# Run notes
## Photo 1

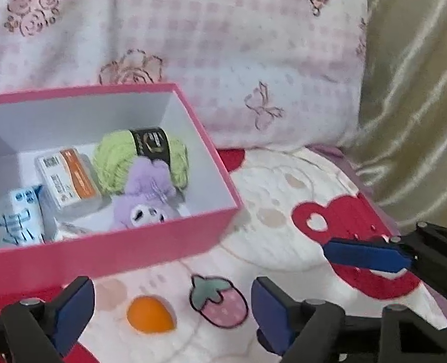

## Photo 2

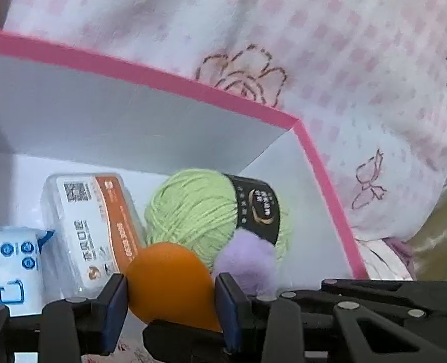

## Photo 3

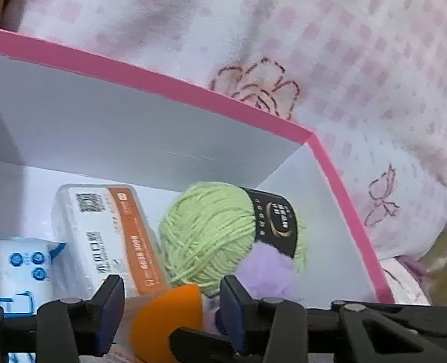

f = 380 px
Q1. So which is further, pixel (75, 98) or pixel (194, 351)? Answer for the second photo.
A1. Out of pixel (75, 98) and pixel (194, 351), the one further from the camera is pixel (75, 98).

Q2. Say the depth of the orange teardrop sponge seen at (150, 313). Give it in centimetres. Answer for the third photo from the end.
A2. The scene depth at the orange teardrop sponge seen at (150, 313) is 36.6 cm.

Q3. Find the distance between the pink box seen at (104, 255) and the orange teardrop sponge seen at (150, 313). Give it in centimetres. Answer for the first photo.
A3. The distance separating the pink box seen at (104, 255) and the orange teardrop sponge seen at (150, 313) is roughly 7.8 cm.

